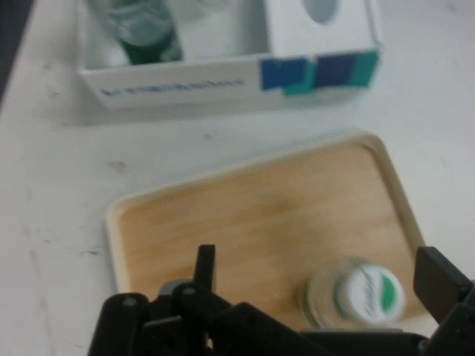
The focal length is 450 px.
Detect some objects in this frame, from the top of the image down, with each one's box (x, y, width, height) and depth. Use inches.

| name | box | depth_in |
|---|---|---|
| white cardboard box | [79, 0, 303, 109] | 20.5 |
| green glass bottle | [105, 0, 78, 65] | 16.2 |
| wooden tray | [107, 134, 317, 196] | 18.3 |

